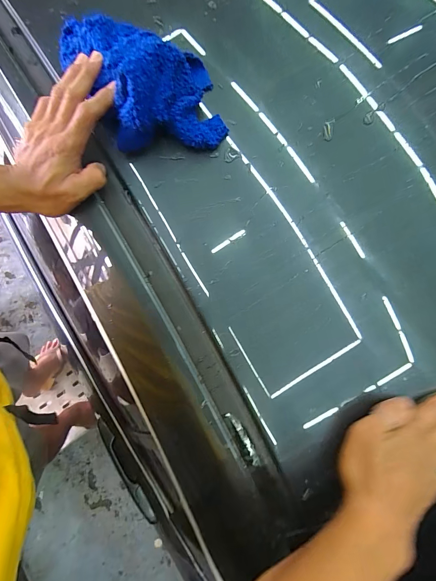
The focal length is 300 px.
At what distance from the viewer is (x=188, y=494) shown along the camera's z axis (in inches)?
16.55

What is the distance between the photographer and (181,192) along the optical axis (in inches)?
38.57

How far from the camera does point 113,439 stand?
0.71 m

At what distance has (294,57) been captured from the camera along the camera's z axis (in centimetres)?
102.1

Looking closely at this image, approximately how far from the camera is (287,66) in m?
1.05

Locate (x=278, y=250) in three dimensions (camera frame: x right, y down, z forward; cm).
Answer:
(21.0, -14.5, 108.4)

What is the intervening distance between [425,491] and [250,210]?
2.833 feet

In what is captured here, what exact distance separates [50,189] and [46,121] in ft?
0.28

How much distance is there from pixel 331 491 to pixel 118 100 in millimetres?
465

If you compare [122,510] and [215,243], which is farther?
[122,510]

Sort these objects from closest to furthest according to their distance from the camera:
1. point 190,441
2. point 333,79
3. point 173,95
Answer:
point 173,95
point 190,441
point 333,79

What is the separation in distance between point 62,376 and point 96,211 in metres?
1.15

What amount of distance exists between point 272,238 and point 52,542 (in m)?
1.77

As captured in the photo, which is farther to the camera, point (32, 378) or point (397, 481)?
point (32, 378)

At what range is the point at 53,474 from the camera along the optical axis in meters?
1.54

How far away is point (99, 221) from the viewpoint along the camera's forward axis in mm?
366

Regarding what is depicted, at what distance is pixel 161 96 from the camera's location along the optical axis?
1.031 ft

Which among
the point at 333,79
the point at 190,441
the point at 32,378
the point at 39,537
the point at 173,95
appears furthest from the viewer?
the point at 39,537

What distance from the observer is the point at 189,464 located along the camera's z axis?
1.435ft

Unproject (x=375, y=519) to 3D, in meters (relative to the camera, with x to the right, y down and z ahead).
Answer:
(0.136, 0.198, 0.276)

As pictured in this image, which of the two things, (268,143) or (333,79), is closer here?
(333,79)

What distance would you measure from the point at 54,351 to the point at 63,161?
110.6 cm

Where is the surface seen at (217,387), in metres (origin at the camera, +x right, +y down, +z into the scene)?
(-0.002, 0.105, 0.335)
